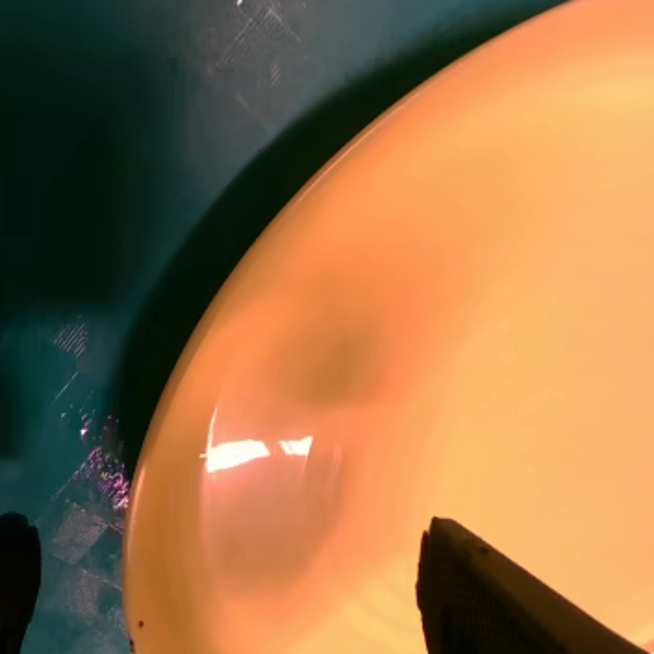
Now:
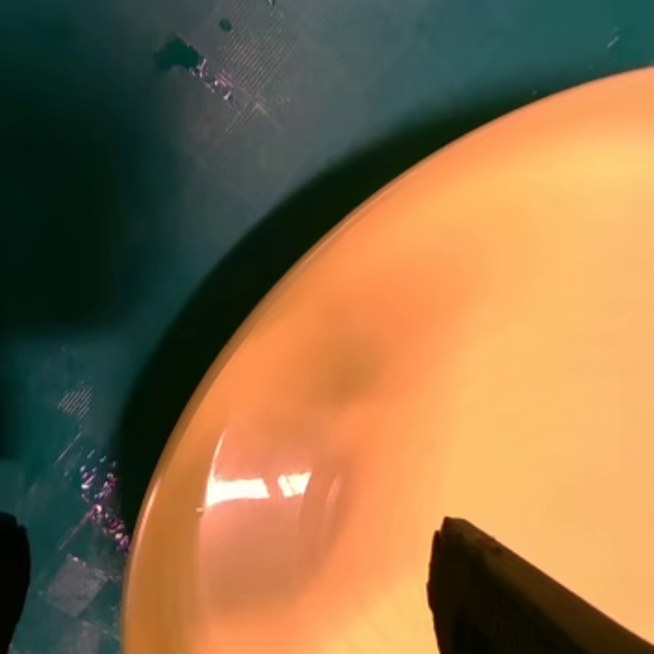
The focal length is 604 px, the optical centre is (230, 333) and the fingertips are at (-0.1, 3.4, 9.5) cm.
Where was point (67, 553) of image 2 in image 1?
[65, 498]
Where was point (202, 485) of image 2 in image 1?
[200, 447]
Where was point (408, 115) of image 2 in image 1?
[434, 23]
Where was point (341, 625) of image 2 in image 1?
[355, 587]
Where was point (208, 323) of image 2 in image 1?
[216, 253]
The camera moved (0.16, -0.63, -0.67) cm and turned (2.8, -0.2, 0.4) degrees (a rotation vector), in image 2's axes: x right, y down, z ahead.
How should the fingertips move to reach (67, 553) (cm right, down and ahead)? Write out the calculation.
Match in image 1: (65, 498)
Lens distortion: small
Corrected for the turn = (65, 498) rotated by (-2.8, 0.2, -0.4) degrees = (66, 531)
Disparity in y = 531 − 553 = -22 px
Pixels from centre = 531 − 333 = 198 px
Depth = (focal length × move down − pixels from centre × move ahead) ÷ disparity = (604 × (-0.63) − 198 × (-0.67)) ÷ (-22) = (-380.52 − (-132.66)) ÷ (-22) = -247.86 ÷ (-22) = 11.3 cm
Right of the camera = (x − centre x) × depth ÷ focal length = (67 − 230) × 11.3 ÷ 604 = -3.0 cm
Down from the camera = (y − centre y) × depth ÷ focal length = (553 − 333) × 11.3 ÷ 604 = 4.1 cm
From the fingertips = (right, down, depth) − fingertips = (-3.0, 4.1, 11.3) − (-0.1, 3.4, 9.5) = (-2.9, 0.7, 1.8) cm
Between the fingers? maybe
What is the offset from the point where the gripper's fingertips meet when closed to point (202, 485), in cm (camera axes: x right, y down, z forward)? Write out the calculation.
Match in image 1: (200, 447)
Lens distortion: small
Corrected for the turn = (200, 447) rotated by (-2.8, 0.2, -0.4) degrees = (203, 478)
Disparity in y = 478 − 485 = -7 px, too small to triangulate
Depth ≈ 11.3 cm
Right of the camera = (x − centre x) × depth ÷ focal length = (202 − 230) × 11.3 ÷ 604 = -0.5 cm
Down from the camera = (y − centre y) × depth ÷ focal length = (485 − 333) × 11.3 ÷ 604 = 2.8 cm
From the fingertips = (right, down, depth) − fingertips = (-0.5, 2.8, 11.3) − (-0.1, 3.4, 9.5) = (-0.4, -0.6, 1.8) cm
Between the fingers? no
